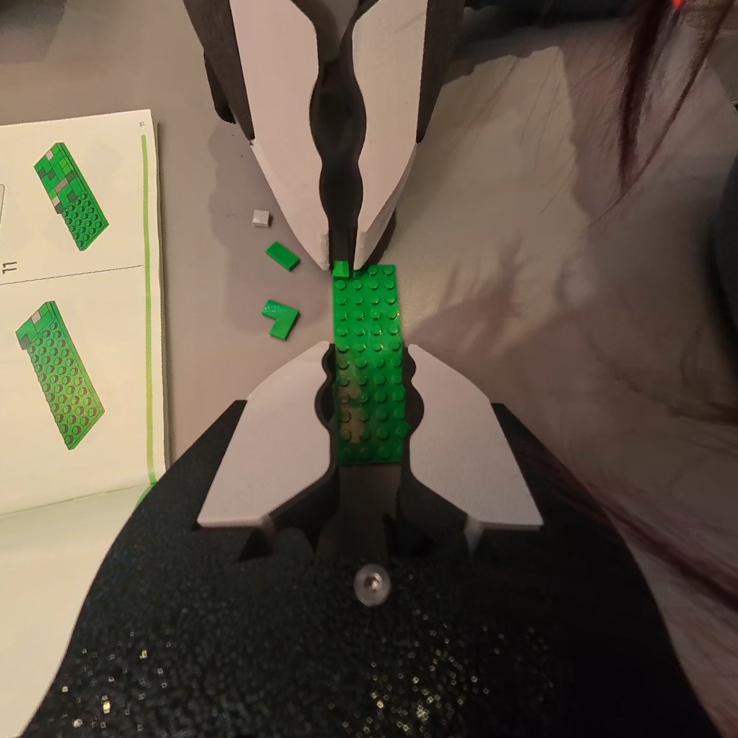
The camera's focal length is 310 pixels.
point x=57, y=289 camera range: 144 mm
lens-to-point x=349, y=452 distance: 131 mm
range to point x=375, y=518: 128 mm
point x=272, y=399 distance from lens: 94 mm
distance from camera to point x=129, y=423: 130 mm
